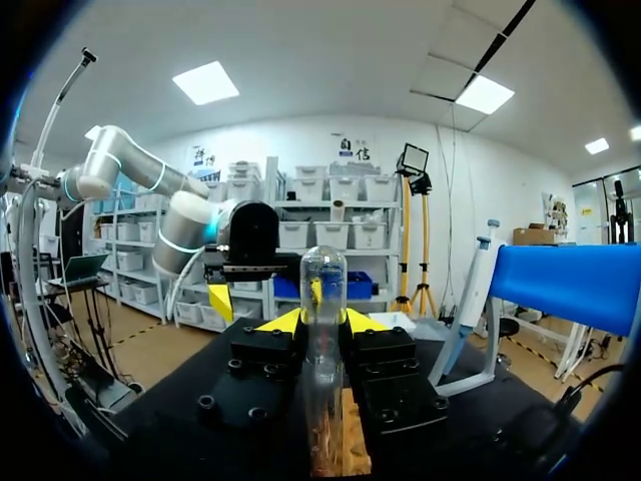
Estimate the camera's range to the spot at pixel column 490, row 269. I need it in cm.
21.0 centimetres

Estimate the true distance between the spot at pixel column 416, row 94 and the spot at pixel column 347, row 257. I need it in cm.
202.1 centimetres

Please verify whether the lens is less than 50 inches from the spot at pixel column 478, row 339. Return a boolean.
false

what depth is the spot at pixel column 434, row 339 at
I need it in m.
0.447 metres

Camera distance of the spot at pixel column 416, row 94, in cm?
180.9 centimetres

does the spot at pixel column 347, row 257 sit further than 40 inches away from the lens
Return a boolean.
true

